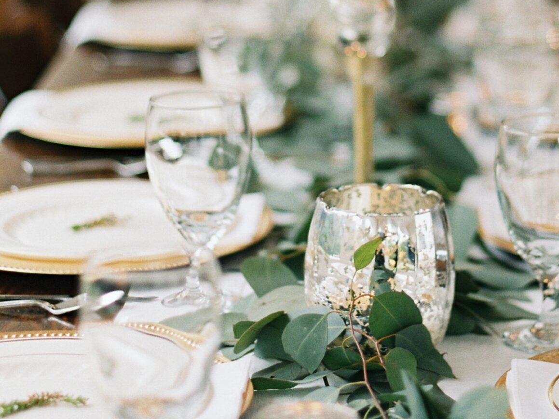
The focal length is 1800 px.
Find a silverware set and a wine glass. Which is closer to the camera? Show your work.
Silverware set: pixel (84, 167), depth ≈ 179.8 cm
Wine glass: pixel (152, 380), depth ≈ 111.6 cm
Depths: 111.6 < 179.8
Answer: wine glass
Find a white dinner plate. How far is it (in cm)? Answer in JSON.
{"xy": [162, 20], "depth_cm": 258.2}
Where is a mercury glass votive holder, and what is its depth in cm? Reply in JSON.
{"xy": [395, 256], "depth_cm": 129.5}
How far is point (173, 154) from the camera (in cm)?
141.0
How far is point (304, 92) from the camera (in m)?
2.030
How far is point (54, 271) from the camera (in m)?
1.464
